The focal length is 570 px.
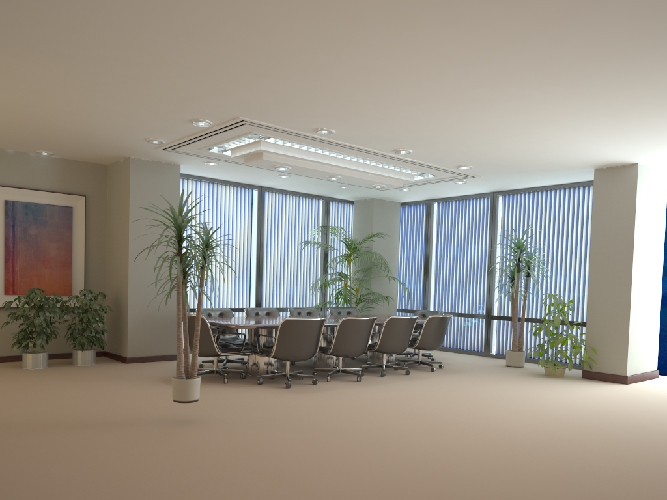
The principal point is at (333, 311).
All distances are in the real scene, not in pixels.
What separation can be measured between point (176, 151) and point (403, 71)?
4.19 metres

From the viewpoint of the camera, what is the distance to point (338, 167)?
324 inches

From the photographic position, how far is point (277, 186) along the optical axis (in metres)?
10.6

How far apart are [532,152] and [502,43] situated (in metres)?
3.53

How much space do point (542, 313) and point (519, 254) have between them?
137cm

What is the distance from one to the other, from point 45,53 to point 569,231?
8012mm

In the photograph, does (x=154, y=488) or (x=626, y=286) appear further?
(x=626, y=286)

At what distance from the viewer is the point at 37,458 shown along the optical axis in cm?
400

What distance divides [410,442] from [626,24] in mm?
3363

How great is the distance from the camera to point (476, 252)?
10939 mm

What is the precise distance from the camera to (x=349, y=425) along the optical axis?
5.19 meters

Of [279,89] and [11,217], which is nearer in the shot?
[279,89]

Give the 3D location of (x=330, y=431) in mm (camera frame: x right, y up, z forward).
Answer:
(-25, -1039, 4962)

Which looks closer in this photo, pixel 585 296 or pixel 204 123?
pixel 204 123

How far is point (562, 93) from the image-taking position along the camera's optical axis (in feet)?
16.9

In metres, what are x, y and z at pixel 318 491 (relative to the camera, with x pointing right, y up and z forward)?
(-0.09, -1.11, 3.52)

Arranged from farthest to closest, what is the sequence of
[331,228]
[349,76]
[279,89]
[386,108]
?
[331,228]
[386,108]
[279,89]
[349,76]

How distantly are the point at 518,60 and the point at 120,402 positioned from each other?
4830 mm

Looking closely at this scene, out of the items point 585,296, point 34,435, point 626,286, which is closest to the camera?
point 34,435

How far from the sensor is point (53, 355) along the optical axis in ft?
28.5

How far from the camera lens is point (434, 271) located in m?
11.7

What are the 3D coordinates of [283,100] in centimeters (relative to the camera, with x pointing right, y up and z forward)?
(-48, 205, 559)

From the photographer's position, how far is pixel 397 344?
805 cm
